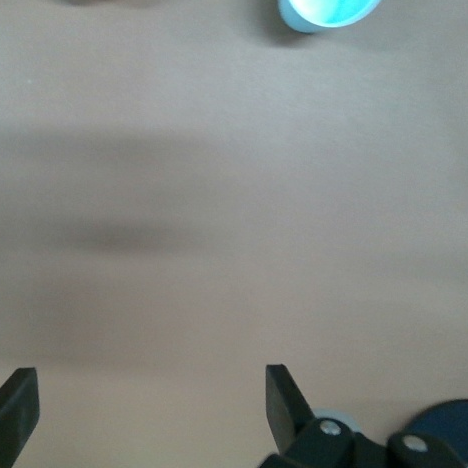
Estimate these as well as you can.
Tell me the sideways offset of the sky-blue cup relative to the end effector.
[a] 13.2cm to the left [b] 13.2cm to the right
b
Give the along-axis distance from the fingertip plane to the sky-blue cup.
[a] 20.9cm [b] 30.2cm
a
